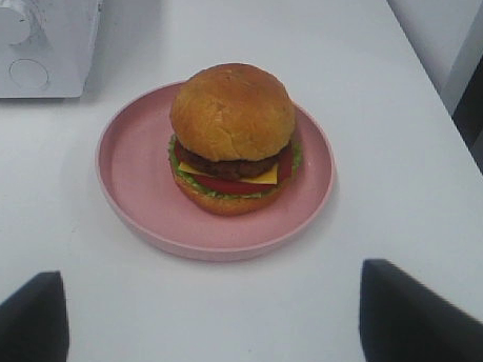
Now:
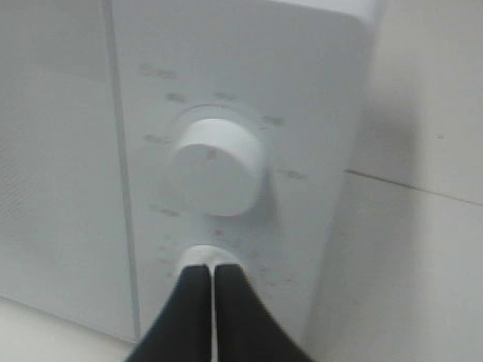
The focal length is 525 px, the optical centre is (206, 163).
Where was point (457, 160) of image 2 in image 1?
out of view
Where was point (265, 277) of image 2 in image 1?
[39, 7]
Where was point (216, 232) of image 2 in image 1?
out of view
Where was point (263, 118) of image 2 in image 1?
out of view
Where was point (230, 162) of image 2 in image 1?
out of view
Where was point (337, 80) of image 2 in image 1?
out of view
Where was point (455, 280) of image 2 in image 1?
[187, 30]
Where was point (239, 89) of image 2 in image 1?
out of view
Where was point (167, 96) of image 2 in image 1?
out of view
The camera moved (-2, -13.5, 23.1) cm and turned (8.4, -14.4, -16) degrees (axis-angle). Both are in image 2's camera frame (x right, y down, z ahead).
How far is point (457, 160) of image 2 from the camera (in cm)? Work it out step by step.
Match in image 1: out of view, so can't triangulate
Estimated depth ≈ 52.3 cm
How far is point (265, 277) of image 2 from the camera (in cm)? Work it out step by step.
Match in image 1: (39, 7)
Lens distortion: small
Without the rotation = (39, 7) rotated by (-8.4, 14.4, 16) degrees = (213, 72)
Parallax in y = 72 - 277 = -205 px
Pixels from centre = 72 - 163 = -91 px
Depth = (focal length · move down - pixels from centre · move ahead) / parallax = (525 · (-13.5) - (-91) · 23.1) / (-205) = (-7087.5 - (-2102.1)) / (-205) = -4985.4 / (-205) = 24.3 cm
